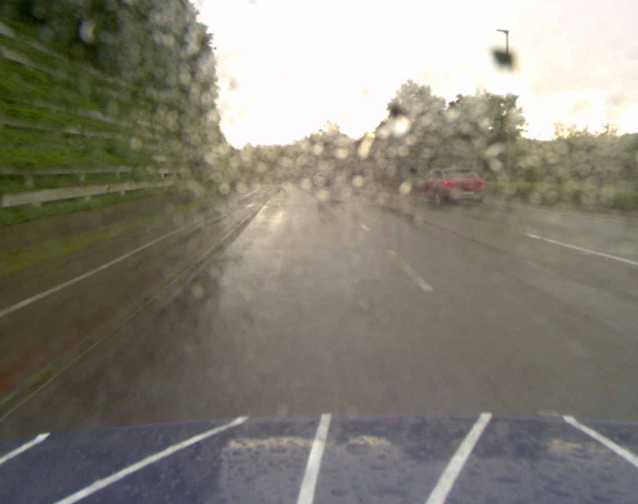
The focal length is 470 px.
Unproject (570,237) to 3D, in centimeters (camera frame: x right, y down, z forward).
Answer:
(557, -33, 1038)

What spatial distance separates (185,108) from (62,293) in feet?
79.2

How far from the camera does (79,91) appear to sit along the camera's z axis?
13.5m

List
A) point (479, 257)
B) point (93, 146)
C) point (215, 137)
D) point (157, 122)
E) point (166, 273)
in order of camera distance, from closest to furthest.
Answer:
1. point (166, 273)
2. point (479, 257)
3. point (93, 146)
4. point (157, 122)
5. point (215, 137)

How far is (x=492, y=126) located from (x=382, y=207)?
1489cm

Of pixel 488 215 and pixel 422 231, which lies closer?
pixel 422 231

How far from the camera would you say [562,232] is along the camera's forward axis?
1109 cm

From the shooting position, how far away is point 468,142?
112 ft

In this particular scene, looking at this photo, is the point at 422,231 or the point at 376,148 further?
the point at 376,148

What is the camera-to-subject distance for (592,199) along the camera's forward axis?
15.3 m

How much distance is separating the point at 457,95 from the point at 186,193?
2190 cm

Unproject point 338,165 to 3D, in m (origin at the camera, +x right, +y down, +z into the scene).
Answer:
(2.84, -12.17, 64.66)

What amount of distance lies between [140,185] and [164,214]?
1.69m

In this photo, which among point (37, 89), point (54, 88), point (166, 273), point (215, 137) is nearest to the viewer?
point (166, 273)

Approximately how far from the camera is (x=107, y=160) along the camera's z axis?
1348 centimetres

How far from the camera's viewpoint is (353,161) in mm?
53887

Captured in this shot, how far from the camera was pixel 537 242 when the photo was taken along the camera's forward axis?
32.4 feet

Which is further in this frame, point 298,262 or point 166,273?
point 298,262

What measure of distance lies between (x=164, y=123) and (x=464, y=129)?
2028cm

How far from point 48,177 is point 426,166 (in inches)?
1250

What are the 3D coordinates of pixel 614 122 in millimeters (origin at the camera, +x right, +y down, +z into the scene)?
(46545, -20270, 70774)

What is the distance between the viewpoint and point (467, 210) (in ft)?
54.4

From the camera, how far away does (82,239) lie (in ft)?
37.3
